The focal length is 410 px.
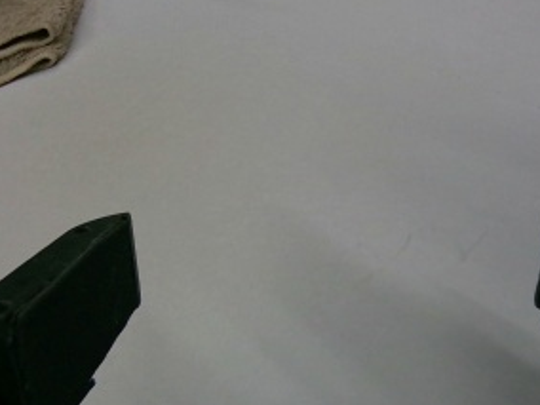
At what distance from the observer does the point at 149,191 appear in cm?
19.6

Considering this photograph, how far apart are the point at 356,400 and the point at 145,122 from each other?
176mm

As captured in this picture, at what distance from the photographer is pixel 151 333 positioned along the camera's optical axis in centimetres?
15.1

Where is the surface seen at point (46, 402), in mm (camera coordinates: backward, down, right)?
(-65, 30, -34)

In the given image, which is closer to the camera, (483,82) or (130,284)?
(130,284)

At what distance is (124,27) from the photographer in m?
0.31

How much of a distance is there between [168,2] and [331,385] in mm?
292

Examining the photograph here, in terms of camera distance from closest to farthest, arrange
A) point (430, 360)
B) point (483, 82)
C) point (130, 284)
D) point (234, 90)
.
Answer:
point (130, 284), point (430, 360), point (483, 82), point (234, 90)

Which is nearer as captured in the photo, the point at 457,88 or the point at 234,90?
the point at 457,88

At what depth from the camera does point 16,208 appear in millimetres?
218

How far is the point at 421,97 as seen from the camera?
17.8 cm

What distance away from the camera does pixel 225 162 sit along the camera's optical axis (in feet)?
0.63

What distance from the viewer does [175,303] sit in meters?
0.16

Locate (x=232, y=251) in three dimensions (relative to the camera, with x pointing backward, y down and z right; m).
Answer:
(-0.161, 0.019, -0.014)

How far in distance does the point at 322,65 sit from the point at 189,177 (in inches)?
3.53

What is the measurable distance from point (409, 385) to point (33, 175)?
0.21 m

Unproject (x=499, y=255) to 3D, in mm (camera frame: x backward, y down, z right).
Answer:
(-128, 17, 74)

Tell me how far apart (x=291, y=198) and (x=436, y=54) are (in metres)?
0.10

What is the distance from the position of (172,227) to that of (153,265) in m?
0.02

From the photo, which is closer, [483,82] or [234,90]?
[483,82]

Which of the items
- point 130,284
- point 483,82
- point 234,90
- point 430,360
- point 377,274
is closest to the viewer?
point 130,284

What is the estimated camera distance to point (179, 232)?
175mm

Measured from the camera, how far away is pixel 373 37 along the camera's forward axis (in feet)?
0.70
